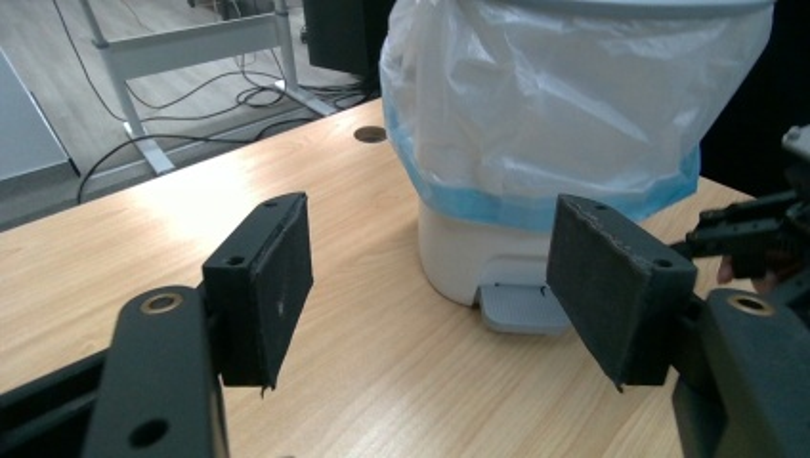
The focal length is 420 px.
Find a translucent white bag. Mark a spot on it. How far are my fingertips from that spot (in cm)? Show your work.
Where the fingertips would meet: at (423, 211), depth ≈ 10.8 cm
Translucent white bag: at (553, 96), depth ≈ 20.4 cm
Forward = object depth - fingertip depth = 20.4 - 10.8 = 9.6 cm
Right of the fingertips ≈ 6.9 cm
Down from the fingertips ≈ -6.1 cm
Distance = √(forward² + right² + down²) = √(9.6² + 6.9² + (-6.1)²) = 13.3 cm
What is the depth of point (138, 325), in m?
0.065
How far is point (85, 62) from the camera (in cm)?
235.0
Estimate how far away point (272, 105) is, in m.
2.041
